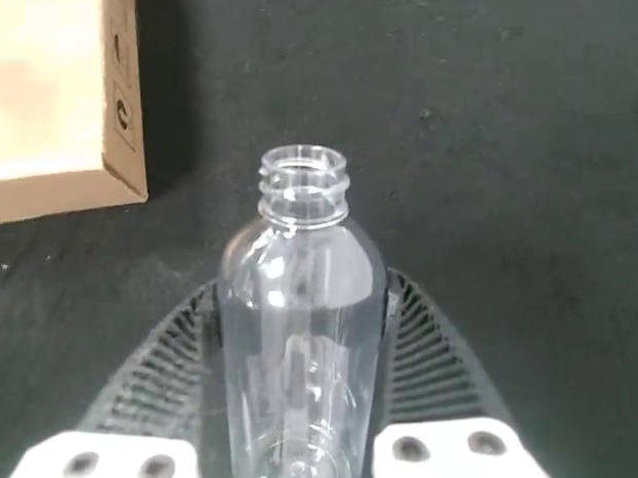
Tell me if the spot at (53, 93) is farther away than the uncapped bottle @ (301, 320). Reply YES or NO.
YES.

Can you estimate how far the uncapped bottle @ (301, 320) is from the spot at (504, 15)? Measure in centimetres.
Approx. 21.9 cm.

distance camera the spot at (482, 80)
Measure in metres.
Approx. 0.238 m.

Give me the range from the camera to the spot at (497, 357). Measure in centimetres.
Approx. 20.7 cm.

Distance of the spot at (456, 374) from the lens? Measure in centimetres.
Approx. 9.4 cm.

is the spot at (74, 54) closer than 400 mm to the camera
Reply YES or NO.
YES.

